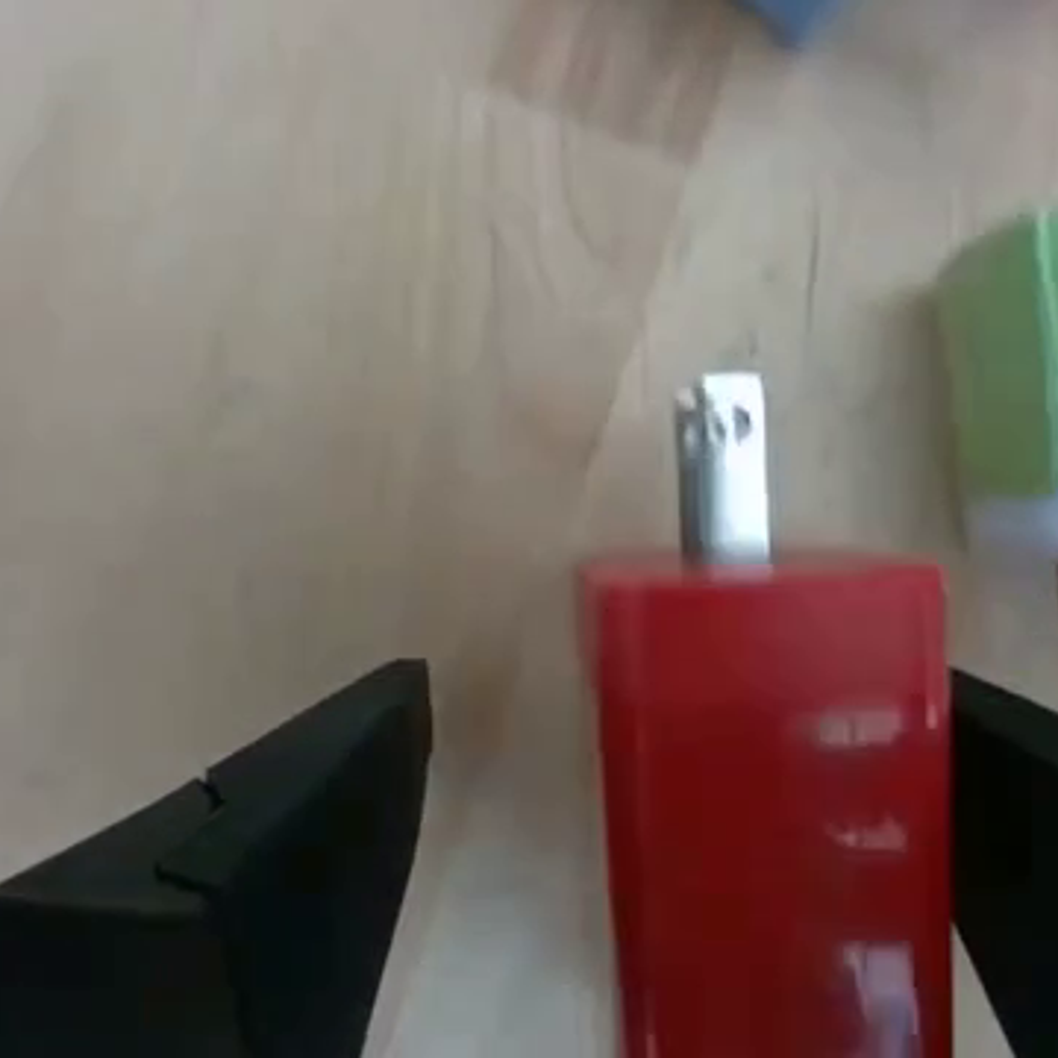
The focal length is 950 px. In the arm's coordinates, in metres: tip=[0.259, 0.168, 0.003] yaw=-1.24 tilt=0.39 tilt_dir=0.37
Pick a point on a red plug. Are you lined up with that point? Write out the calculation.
Red plug: at (768, 662)
Where the gripper would land: (656, 694)
Gap right in the picture ~ 0.006 m
Gap up in the picture ~ 0.006 m
Picture right, in the arm's axes = (cos(yaw), sin(yaw)) = (cos(-1.24), sin(-1.24)) = (0.325, -0.946)
Picture up, in the arm's axes = (-sin(yaw), cos(yaw)) = (0.946, 0.325)
Move = gap right * picture right + gap up * picture up = 0.006 * (0.325, -0.946) + 0.006 * (0.946, 0.325) = (0.008, -0.004) m
New position = tip + move = (0.259, 0.168) + (0.008, -0.004) = (0.267, 0.164) m
Length of the move = sqrt(0.008**2 + (-0.004)**2) = 0.009 m
Lined up (within 0.02 m)? 0.009 < 0.02, so yes
